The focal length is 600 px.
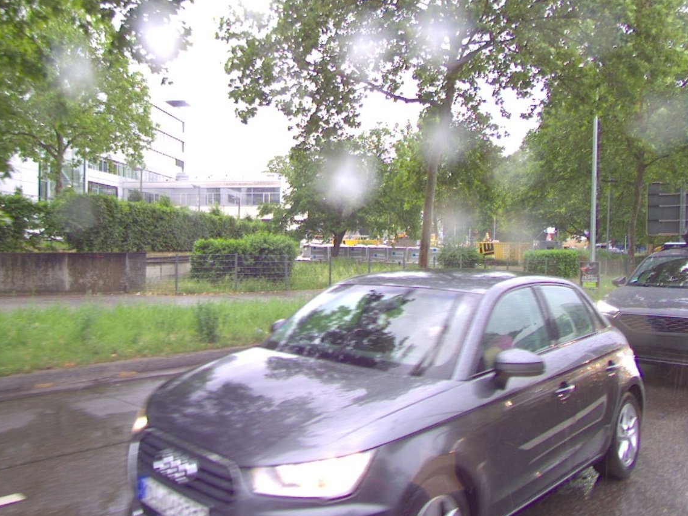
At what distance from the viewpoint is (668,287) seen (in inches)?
329

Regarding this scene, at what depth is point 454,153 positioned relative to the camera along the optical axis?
1773cm

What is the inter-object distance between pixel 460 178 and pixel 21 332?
13326 mm

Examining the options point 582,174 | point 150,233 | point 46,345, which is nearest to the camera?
point 46,345

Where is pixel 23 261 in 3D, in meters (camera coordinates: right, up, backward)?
(-9.32, -0.08, -16.34)

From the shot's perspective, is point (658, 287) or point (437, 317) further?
point (658, 287)

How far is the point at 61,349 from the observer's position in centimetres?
779

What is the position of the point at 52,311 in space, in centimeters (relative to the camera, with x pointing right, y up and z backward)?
(-565, -101, -1099)

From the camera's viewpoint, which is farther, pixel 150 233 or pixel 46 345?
pixel 150 233

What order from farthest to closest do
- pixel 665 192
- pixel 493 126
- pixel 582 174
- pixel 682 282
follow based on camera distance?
pixel 665 192 > pixel 582 174 > pixel 493 126 > pixel 682 282

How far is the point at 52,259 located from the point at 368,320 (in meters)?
15.2

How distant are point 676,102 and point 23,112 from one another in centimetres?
2353

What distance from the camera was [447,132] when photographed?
20.2 m

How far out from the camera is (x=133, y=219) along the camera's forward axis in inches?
839

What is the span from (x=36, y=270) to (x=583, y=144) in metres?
21.9

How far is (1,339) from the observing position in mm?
8128

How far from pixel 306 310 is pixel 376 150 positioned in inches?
1276

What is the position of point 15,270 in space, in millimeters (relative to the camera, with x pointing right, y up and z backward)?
(-9504, -360, -16185)

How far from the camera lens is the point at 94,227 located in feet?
60.6

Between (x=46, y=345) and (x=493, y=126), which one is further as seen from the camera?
(x=493, y=126)

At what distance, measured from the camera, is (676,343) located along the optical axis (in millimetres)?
7675

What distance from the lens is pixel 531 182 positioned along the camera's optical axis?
96.0 ft

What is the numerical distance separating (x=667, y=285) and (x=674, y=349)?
1.14 meters
